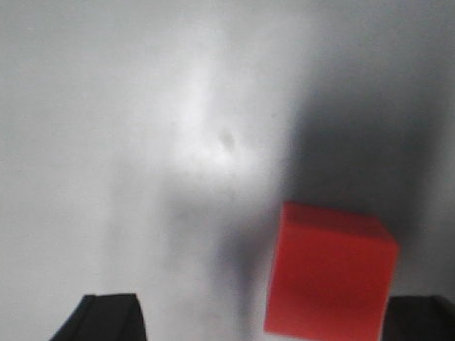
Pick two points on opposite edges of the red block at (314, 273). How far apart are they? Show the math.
Real size: about 3.6 cm
Edge pixels: (274, 266), (388, 287)
Size in the image = sqrt((388 - 274)^2 + (287 - 266)^2) = 116 px
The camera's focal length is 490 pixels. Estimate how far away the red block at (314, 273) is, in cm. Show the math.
Depth = focal length * real size / size in the image = 490 * 3.6 / 116 = 15.2 cm
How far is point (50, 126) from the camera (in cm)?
18.9
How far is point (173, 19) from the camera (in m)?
0.18
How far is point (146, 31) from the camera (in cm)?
17.9
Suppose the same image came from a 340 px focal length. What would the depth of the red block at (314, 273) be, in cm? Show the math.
Depth = focal length * real size / size in the image = 340 * 3.6 / 116 = 10.6 cm
